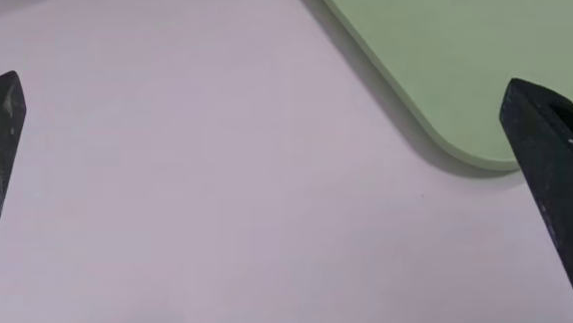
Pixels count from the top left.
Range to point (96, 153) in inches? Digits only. 12.5
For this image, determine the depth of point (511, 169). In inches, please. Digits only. 12.4
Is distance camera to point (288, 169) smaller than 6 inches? no
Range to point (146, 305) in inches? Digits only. 10.9
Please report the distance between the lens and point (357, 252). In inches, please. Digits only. 11.6
